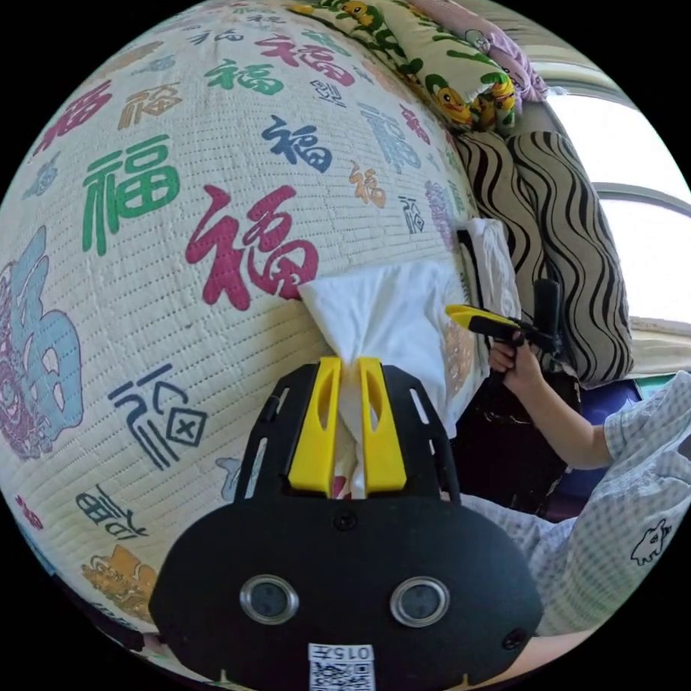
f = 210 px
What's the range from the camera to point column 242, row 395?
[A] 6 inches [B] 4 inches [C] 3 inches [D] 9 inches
[A]
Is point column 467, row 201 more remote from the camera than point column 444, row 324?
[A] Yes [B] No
[A]
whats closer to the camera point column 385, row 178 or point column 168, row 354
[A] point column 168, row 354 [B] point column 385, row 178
[A]
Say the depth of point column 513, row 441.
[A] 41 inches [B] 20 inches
[B]
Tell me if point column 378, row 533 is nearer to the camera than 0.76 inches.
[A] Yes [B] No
[B]
